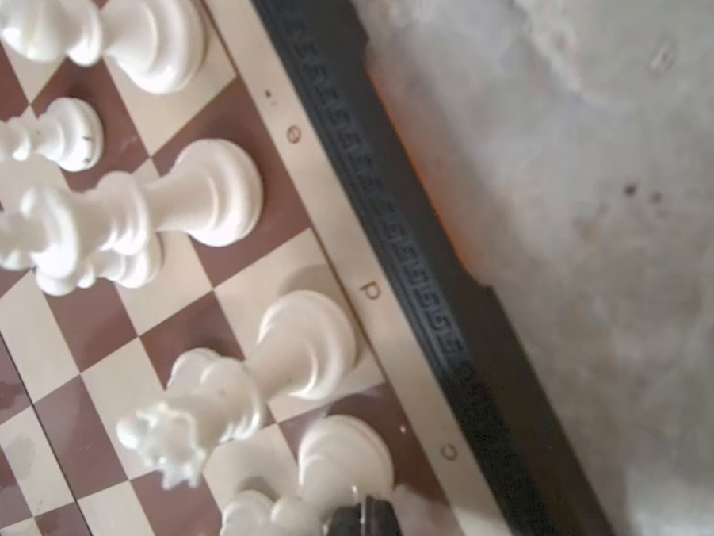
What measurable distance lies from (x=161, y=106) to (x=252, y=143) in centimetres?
2.5

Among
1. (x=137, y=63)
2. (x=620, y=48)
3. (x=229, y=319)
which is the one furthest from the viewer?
(x=229, y=319)

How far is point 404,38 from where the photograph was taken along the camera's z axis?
99 millimetres

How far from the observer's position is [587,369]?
0.10m

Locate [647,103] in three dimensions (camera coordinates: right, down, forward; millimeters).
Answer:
(47, -25, 84)

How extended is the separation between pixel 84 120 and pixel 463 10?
89mm

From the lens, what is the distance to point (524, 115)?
93mm

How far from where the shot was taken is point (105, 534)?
180 mm

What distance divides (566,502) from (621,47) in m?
0.08

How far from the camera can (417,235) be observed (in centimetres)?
10.0

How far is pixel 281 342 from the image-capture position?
10.8 centimetres

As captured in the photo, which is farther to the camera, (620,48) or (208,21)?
(208,21)

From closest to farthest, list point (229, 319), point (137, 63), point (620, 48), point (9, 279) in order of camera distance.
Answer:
point (620, 48) → point (137, 63) → point (229, 319) → point (9, 279)

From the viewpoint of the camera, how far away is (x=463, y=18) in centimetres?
9.4

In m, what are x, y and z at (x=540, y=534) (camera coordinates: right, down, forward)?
(0.034, 0.046, 0.103)

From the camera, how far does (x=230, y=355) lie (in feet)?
0.42

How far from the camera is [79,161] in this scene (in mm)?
128

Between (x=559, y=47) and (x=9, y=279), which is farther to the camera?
(x=9, y=279)

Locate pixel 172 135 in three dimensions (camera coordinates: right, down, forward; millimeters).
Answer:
(-41, -27, 117)

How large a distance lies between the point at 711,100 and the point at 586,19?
0.02 meters

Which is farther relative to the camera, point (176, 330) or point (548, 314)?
point (176, 330)

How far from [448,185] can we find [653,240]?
3.6 centimetres

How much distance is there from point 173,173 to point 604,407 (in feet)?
0.30
